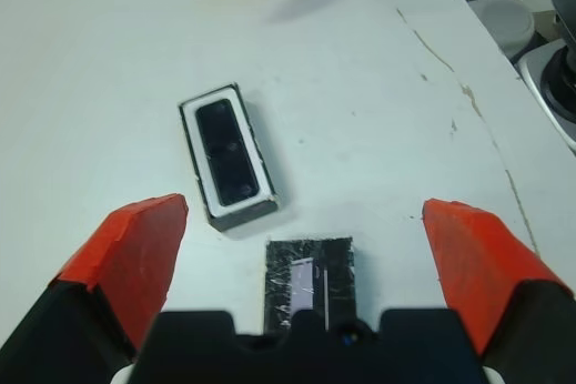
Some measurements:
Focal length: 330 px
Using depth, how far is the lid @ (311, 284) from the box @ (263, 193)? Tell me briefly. My estimate is 2.9 inches.
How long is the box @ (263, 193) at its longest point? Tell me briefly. It's 4.2 inches long.
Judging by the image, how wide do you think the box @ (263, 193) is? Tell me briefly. Just about 1.9 inches.
